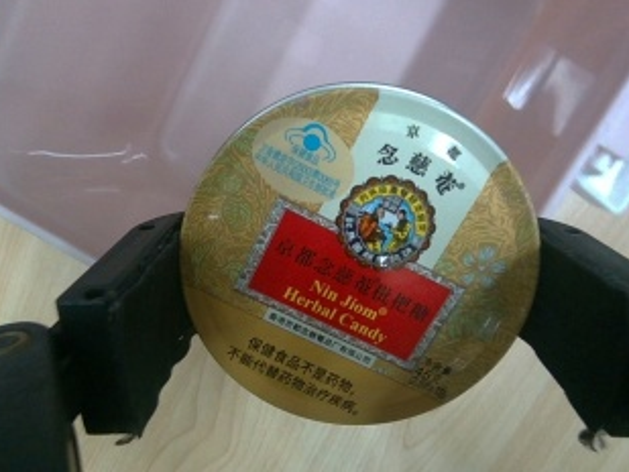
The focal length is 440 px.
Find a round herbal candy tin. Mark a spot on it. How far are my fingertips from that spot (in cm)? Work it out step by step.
Where the fingertips would meet: pixel (349, 257), depth ≈ 11.4 cm
Round herbal candy tin: pixel (361, 232), depth ≈ 8.2 cm
Forward = object depth - fingertip depth = 8.2 - 11.4 = -3.2 cm
Right of the fingertips ≈ 0.0 cm
Down from the fingertips ≈ -0.7 cm
Distance = √(forward² + right² + down²) = √((-3.2)² + 0.0² + (-0.7)²) = 3.3 cm
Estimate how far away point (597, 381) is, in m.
0.072
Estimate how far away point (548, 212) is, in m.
0.106
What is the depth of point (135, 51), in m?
0.191
